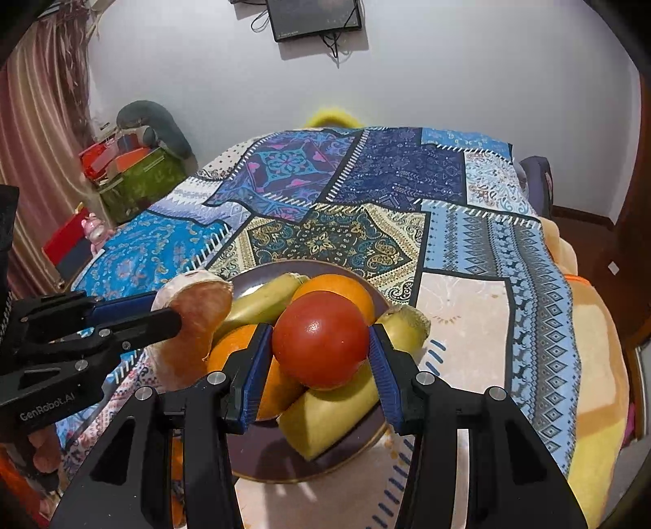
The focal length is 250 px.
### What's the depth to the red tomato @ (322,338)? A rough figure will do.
10 cm

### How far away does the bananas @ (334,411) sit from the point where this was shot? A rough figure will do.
13 cm

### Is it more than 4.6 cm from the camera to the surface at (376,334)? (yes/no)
Yes

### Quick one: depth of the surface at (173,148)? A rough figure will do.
121 cm

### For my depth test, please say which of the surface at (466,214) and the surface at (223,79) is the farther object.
The surface at (223,79)

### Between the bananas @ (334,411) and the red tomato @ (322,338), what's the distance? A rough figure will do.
6 cm

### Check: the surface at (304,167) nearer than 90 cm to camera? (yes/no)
Yes

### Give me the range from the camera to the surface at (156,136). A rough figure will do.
112 cm

